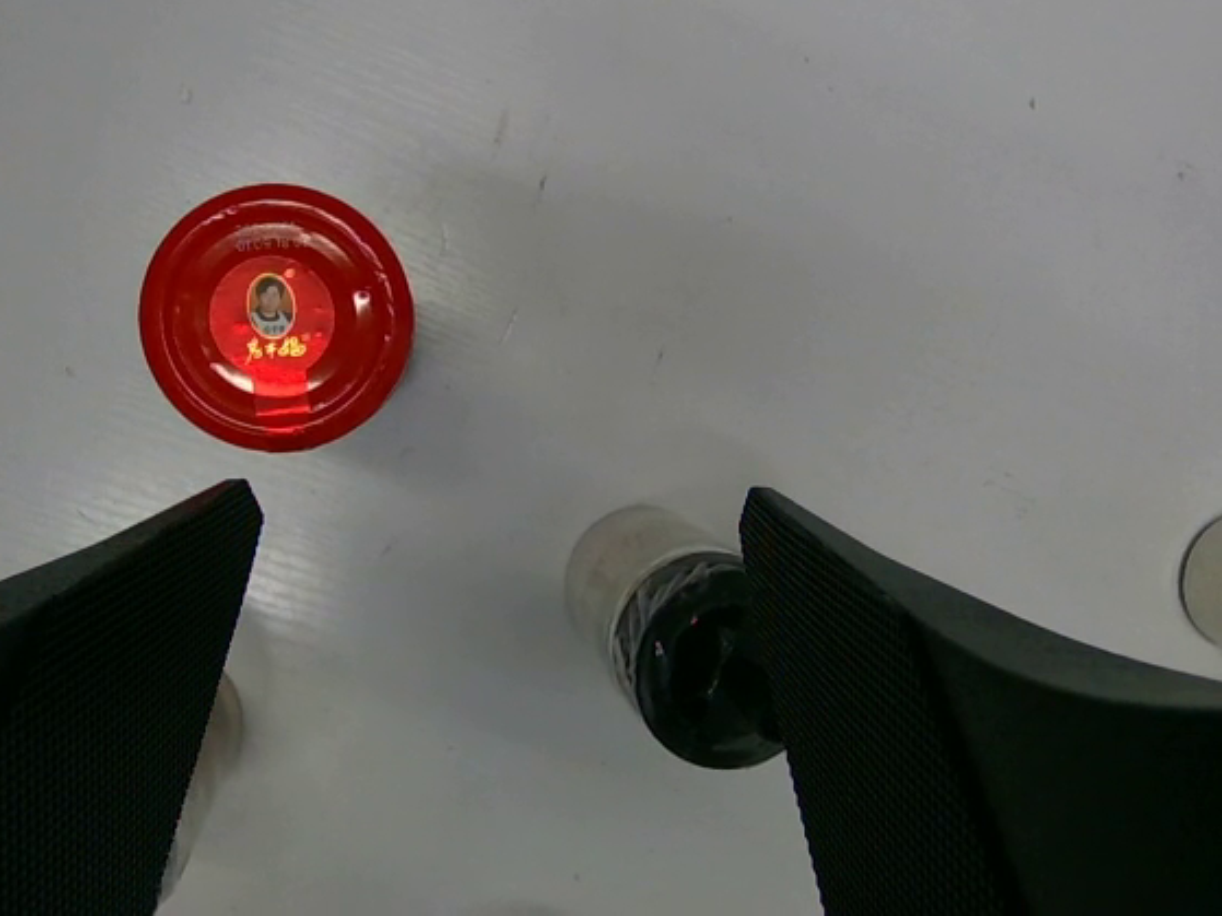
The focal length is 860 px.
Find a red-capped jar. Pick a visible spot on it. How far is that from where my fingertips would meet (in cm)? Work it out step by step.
Where the fingertips would meet: pixel (493, 498), depth ≈ 14.9 cm
Red-capped jar: pixel (276, 309), depth ≈ 20.8 cm
Forward = object depth − fingertip depth = 20.8 − 14.9 = 5.9 cm
Right of the fingertips ≈ -5.5 cm
Down from the fingertips ≈ -3.9 cm
Straight-line distance = √(forward² + right² + down²) = √(5.9² + (-5.5)² + (-3.9)²) = 9.0 cm
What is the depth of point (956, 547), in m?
0.377
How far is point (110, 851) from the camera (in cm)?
10.1
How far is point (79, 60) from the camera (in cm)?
32.4
